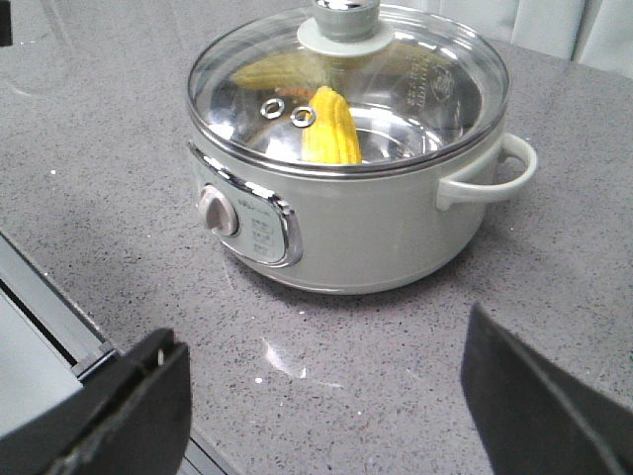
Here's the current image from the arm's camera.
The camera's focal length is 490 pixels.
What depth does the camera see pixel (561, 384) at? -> 8.3 centimeters
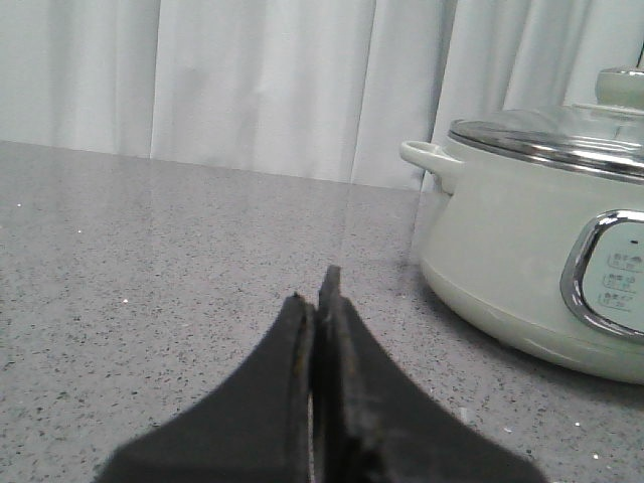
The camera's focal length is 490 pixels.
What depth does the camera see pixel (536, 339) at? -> 30.7 centimeters
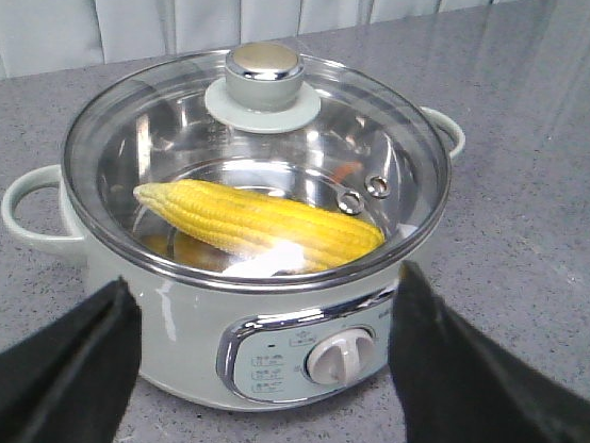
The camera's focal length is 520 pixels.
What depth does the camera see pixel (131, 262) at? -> 25.6 centimeters
